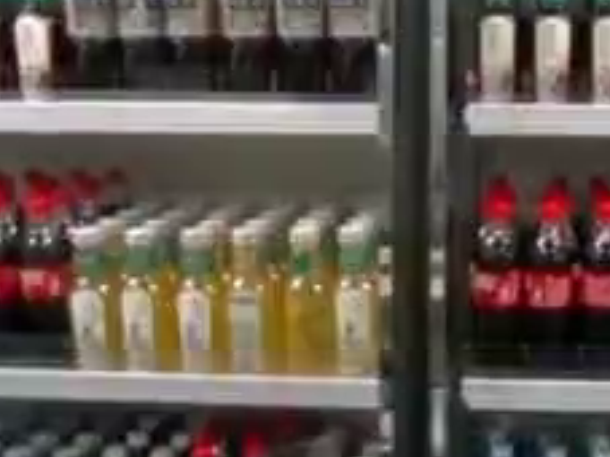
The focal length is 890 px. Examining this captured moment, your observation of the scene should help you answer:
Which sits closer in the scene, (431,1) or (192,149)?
(431,1)

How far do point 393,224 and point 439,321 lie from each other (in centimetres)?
13.0

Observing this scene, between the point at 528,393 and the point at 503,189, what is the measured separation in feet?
0.907

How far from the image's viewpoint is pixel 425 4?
105.3 cm

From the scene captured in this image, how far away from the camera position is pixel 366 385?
117.3cm

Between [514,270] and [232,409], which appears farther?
[232,409]

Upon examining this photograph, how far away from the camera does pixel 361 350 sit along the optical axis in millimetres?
1198

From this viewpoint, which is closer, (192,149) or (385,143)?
(385,143)

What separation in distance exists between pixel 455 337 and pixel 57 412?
2.360 feet

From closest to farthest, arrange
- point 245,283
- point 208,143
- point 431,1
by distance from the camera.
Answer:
1. point 431,1
2. point 245,283
3. point 208,143

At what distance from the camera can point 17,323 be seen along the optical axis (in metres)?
1.339

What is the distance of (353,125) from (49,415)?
0.738m

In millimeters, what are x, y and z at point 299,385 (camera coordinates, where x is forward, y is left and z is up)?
(1195, 3, -207)

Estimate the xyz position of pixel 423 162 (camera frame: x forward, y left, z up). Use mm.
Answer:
(1065, -143, 79)

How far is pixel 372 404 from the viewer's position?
46.72 inches

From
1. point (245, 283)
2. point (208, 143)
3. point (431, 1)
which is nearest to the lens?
point (431, 1)

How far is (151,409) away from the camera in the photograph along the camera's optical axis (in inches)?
60.02

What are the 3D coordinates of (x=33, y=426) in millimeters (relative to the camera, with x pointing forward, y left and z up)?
(1525, 419, -315)

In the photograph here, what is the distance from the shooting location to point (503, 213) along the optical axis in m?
1.155

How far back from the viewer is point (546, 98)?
3.769 ft

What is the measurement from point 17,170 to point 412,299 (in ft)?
2.804

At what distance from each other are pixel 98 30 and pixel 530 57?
58.7 centimetres

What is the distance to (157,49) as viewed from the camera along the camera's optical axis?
129.0 cm
